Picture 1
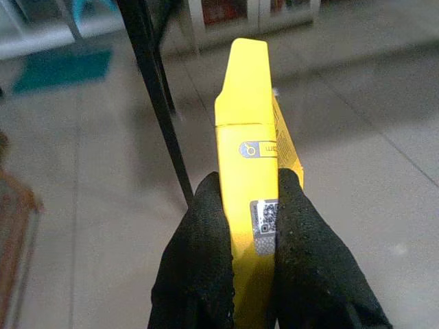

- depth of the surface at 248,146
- Approximately 8.0 cm.
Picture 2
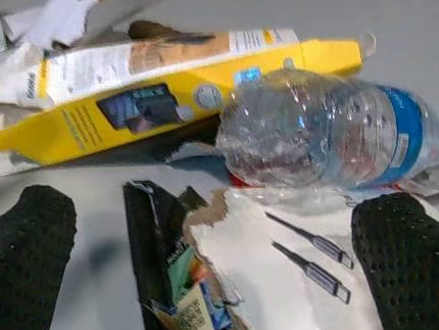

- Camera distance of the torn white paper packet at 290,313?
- Approximately 12.3 cm.
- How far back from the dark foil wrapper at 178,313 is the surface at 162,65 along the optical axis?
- Approximately 8.2 cm.
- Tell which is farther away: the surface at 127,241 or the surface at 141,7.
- The surface at 141,7.
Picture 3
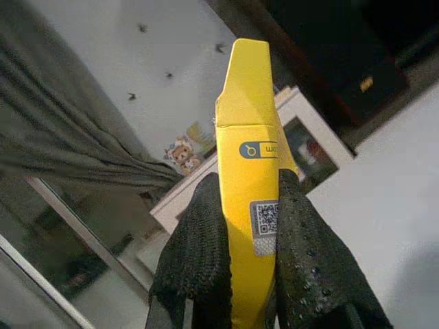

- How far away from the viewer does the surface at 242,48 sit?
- Approximately 9.5 cm.
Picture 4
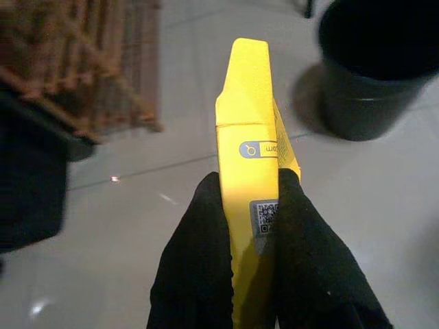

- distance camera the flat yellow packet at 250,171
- Approximately 8.4 cm.
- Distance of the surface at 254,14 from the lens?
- Approximately 96.3 cm.
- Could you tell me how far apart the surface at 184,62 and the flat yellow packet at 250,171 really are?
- Approximately 94.8 cm.
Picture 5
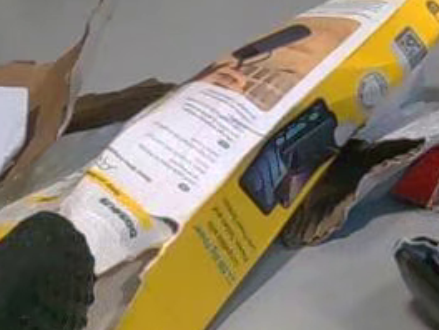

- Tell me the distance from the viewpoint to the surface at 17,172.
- Approximately 27.7 cm.
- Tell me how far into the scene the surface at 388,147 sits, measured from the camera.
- Approximately 24.6 cm.
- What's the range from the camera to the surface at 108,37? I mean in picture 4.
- Approximately 69.6 cm.
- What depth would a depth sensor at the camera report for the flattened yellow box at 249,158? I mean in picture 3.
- Approximately 8.0 cm.
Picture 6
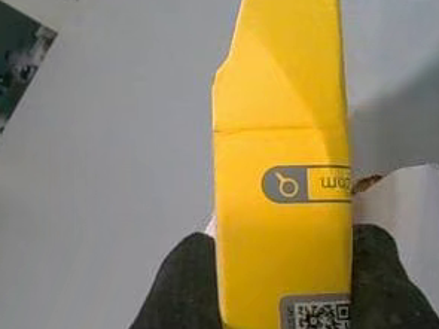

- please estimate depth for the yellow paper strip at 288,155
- Approximately 8.0 cm.
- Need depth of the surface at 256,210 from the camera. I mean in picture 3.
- Approximately 7.3 cm.
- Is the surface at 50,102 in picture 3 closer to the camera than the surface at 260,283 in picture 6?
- No.
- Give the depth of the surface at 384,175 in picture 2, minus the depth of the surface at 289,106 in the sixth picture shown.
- 12.0 cm.
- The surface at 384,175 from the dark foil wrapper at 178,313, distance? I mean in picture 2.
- Approximately 12.0 cm.
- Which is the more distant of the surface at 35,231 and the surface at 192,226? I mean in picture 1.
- The surface at 35,231.
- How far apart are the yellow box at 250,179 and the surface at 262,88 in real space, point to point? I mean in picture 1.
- Approximately 3.4 cm.
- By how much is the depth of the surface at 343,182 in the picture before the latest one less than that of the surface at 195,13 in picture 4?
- 77.7 cm.
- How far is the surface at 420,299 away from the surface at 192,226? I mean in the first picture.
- Approximately 86.5 cm.
